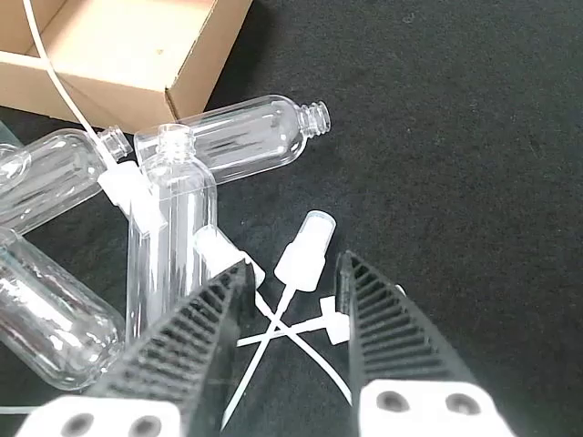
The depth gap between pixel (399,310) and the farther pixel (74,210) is 14 cm.
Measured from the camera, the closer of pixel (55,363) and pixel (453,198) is pixel (55,363).
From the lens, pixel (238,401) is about 20 cm away.
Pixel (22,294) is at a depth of 19 cm.
